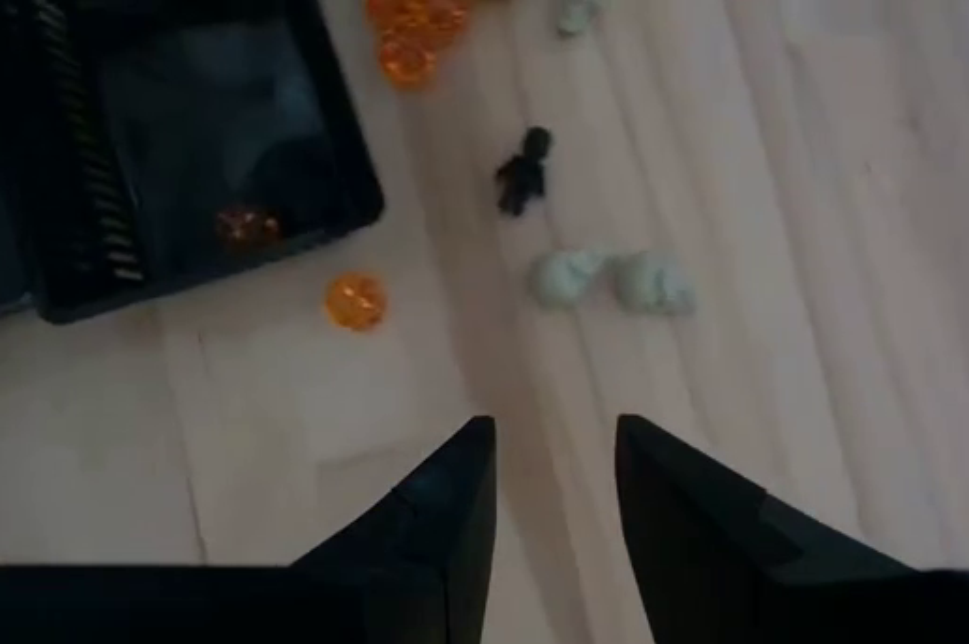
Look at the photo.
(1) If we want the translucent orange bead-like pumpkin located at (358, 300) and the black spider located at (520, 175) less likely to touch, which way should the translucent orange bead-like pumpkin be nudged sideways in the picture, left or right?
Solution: Left.
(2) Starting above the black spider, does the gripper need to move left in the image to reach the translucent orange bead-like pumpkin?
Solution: Yes.
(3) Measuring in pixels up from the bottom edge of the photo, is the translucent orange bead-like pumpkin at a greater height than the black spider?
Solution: No.
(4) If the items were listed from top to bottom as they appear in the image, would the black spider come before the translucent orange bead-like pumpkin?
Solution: Yes.
